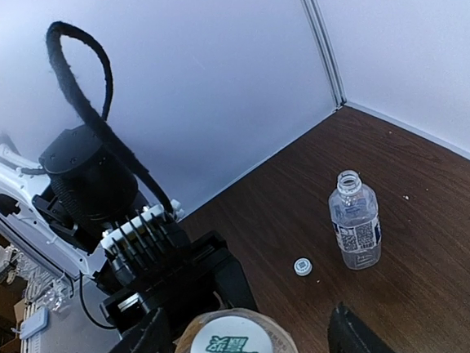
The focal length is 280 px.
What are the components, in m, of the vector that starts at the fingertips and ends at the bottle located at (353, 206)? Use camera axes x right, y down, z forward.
(0.136, -0.016, 0.237)

